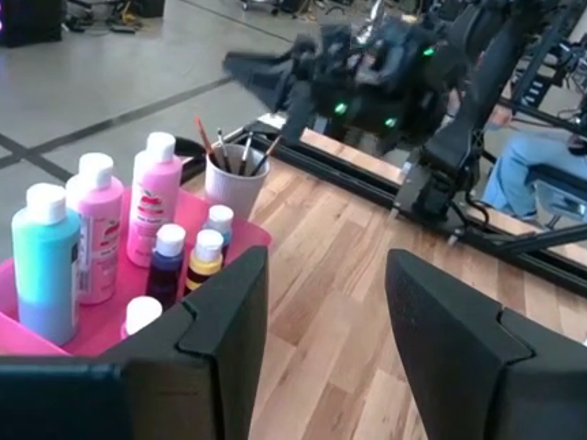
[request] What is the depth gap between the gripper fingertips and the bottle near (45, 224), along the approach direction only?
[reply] It's 21.5 centimetres.
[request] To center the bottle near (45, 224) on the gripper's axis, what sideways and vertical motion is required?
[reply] It's 19.9 centimetres to the left and 8.0 centimetres down.
